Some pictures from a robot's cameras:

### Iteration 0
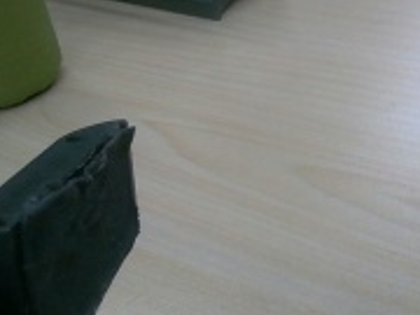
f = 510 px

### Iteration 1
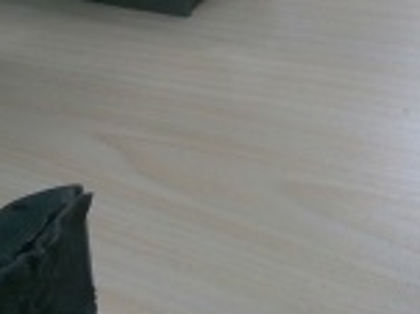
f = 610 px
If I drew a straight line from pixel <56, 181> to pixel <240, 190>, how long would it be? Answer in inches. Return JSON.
{"value_in": 2.8}
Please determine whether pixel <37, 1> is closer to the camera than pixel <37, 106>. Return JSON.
{"value": false}
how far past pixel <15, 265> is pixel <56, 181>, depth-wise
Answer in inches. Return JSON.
{"value_in": 6.6}
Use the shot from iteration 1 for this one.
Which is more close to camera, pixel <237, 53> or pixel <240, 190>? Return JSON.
{"value": "pixel <240, 190>"}
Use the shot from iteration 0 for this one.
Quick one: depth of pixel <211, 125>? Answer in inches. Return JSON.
{"value_in": 10.6}
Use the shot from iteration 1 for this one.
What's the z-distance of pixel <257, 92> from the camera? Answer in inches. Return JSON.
{"value_in": 11.1}
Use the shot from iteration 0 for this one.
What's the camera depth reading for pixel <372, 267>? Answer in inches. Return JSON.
{"value_in": 7.3}
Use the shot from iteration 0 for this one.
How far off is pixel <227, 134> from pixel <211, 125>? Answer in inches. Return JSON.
{"value_in": 0.5}
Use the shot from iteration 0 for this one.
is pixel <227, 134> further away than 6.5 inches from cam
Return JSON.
{"value": true}
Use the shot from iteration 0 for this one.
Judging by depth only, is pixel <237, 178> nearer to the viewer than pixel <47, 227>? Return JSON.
{"value": false}
